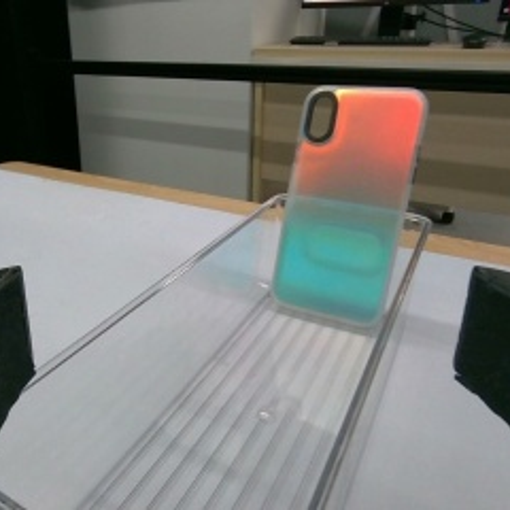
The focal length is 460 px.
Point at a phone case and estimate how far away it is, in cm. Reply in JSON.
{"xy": [353, 200], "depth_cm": 28.8}
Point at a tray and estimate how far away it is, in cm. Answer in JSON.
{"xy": [251, 415], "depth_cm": 23.2}
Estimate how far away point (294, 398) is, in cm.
24.2
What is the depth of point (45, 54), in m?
1.518
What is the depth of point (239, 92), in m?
1.511
